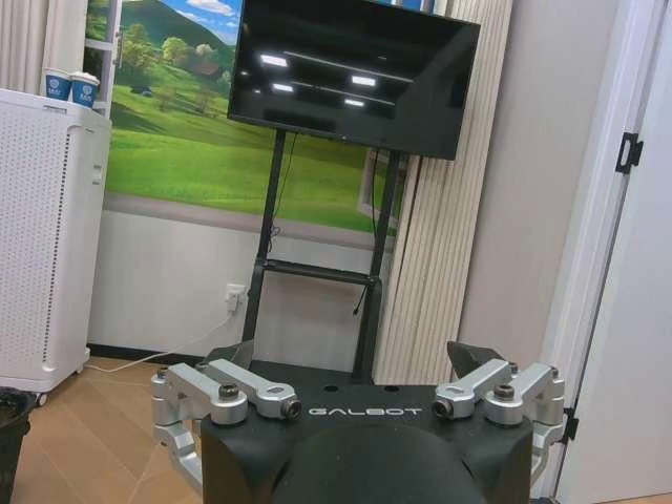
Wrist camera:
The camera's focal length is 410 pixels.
Q1. Estimate depth: point (392, 235). Give it in cm. A rough figure will do.
A1. 201 cm

Q2. How long would a straight line from point (291, 192) to point (131, 392) be, in cm? A rough figure will do.
A2. 109 cm

Q3. What's the distance to point (77, 480) from the camera position, in cm? A rough figure will do.
A3. 114 cm

